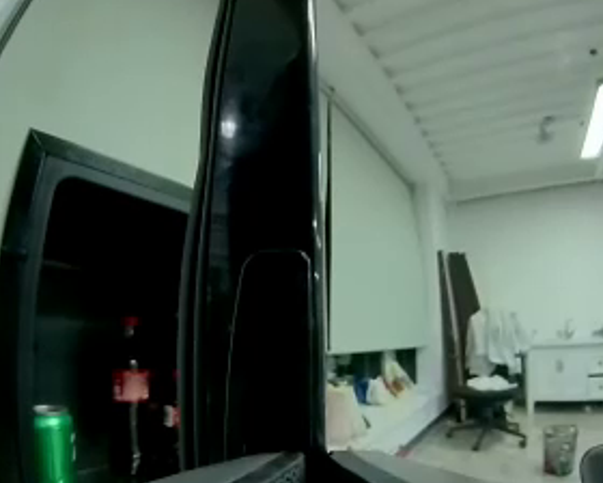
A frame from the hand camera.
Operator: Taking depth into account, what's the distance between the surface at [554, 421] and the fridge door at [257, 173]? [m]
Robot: Approx. 3.68 m.
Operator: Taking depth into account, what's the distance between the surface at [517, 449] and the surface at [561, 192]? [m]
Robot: Approx. 3.08 m.
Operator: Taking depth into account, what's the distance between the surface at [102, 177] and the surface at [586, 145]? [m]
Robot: Approx. 4.50 m.
